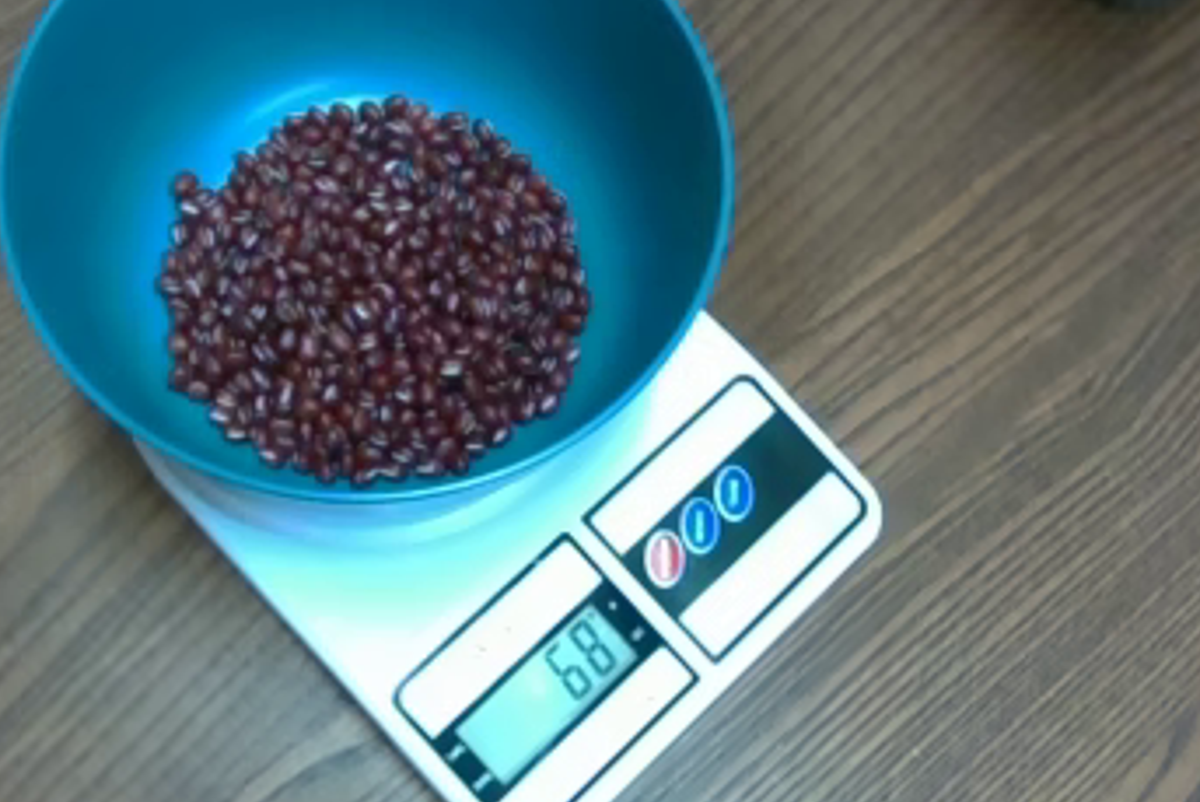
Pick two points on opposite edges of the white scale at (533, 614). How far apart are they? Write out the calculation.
True span ≈ 15.0 cm
Edge pixels: (333, 670), (720, 325)
Span in pixels = √((720 − 333)² + (670 − 325)²) = 518 px
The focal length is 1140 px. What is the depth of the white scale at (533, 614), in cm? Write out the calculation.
Distance = focal length × true span / span in pixels = 1140 × 15.0 / 518 = 33.0 cm
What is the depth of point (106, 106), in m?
0.29
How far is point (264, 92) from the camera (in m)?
0.32
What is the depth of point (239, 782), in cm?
31.7
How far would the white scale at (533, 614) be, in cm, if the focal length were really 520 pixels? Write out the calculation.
Distance = focal length × true span / span in pixels = 520 × 15.0 / 518 = 15.1 cm
